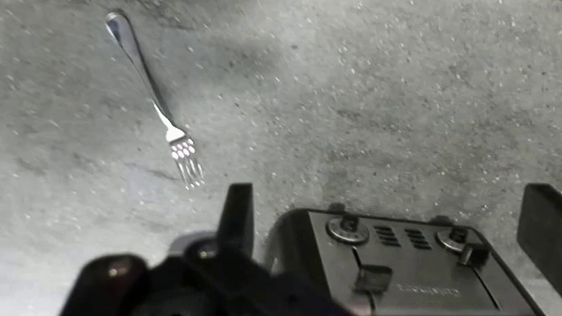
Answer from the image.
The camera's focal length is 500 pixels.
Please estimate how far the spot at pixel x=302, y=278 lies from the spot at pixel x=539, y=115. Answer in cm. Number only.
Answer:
34.5
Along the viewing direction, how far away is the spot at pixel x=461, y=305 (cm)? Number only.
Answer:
50.0
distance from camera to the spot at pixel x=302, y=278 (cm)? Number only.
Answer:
50.0
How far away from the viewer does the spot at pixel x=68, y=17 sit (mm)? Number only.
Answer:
478
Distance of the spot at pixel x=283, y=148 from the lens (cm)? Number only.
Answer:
56.8
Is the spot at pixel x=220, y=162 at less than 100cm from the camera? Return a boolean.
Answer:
true
